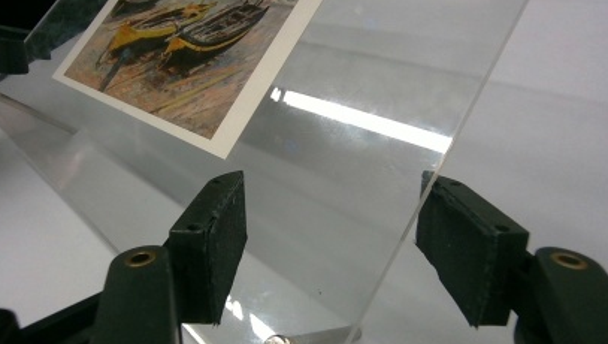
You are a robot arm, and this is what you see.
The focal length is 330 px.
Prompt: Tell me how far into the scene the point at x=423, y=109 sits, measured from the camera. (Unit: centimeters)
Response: 21.3

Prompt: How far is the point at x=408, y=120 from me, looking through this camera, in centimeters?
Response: 21.1

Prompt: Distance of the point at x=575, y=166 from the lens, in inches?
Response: 6.4

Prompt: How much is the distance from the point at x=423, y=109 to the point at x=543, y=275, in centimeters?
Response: 16.7

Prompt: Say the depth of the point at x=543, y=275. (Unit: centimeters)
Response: 6.1

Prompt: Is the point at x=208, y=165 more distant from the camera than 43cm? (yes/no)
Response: No

